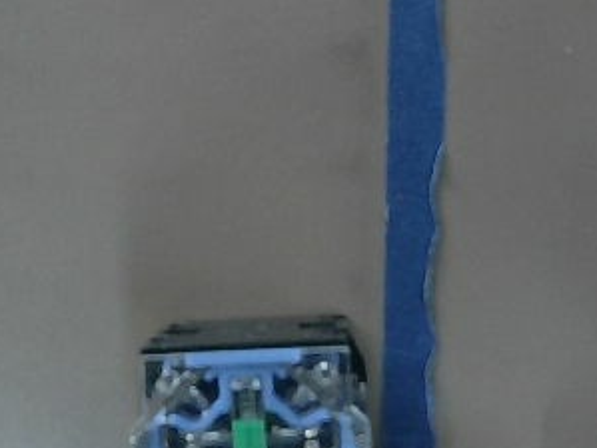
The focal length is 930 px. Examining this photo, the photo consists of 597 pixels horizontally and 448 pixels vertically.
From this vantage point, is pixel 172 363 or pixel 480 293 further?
pixel 480 293

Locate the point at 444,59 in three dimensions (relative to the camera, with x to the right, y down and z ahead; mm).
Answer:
(25, -28, 163)

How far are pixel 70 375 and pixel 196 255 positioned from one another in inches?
1.30

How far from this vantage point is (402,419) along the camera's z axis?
170mm

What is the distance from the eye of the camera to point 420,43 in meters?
0.163

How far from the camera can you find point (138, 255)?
0.549 feet

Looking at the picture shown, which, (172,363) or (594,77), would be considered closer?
(172,363)

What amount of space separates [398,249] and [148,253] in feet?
0.147

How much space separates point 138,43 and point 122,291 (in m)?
0.045

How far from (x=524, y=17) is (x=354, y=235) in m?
0.047

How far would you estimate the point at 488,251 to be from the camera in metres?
0.166

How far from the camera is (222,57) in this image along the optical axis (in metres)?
0.164

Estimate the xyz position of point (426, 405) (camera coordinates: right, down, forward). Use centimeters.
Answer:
(2.3, 3.3, 16.9)

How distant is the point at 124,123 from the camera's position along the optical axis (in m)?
0.165

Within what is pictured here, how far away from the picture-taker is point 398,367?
0.169 meters

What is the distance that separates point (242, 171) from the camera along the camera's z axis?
0.543 feet

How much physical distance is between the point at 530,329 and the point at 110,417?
0.255 feet

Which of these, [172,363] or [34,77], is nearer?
[172,363]

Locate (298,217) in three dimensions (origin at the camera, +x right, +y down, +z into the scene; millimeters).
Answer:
(0, -1, 166)

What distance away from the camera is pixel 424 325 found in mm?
168

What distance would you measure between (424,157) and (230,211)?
1.39 inches
